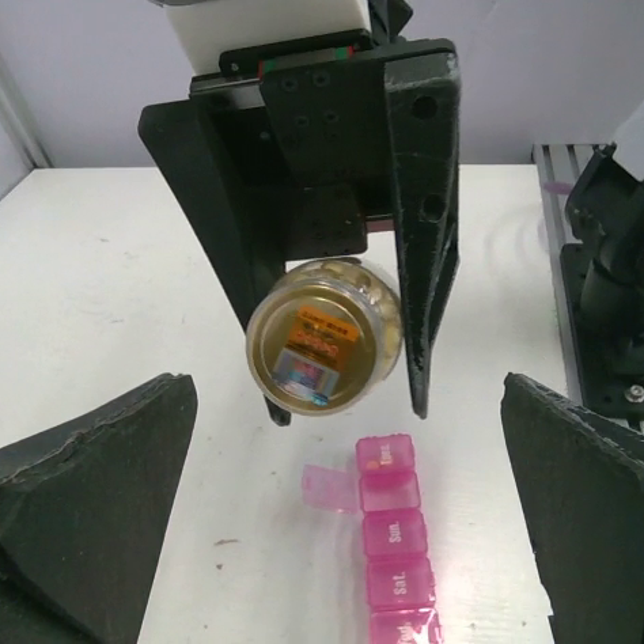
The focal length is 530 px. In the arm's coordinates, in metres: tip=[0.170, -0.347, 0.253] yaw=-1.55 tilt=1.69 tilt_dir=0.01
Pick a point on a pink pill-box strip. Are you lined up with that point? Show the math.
Pink pill-box strip: pixel (393, 522)
Going straight down, the gripper lands at: (346, 399)
Gap right in the image: about 0.005 m
Gap up in the image: about 0.060 m (as if seen from straight overhead; perspective puts the point's pixel below the landing spot)
Image right, in the arm's axes = (cos(yaw), sin(yaw)) = (cos(-1.55), sin(-1.55)) = (0.021, -1.000)
Image up, in the arm's axes = (-sin(yaw), cos(yaw)) = (1.000, 0.021)
Move = gap right * image right + gap up * image up = 0.005 * (0.021, -1.000) + 0.060 * (1.000, 0.021) = (0.060, -0.004) m
Goal = tip + move = (0.170, -0.347) + (0.060, -0.004) = (0.230, -0.351) m
Length of the move = sqrt(0.060^2 + (-0.004)^2) = 0.060 m
Lined up (within 0.02 m)? 0.060 >= 0.02, so no
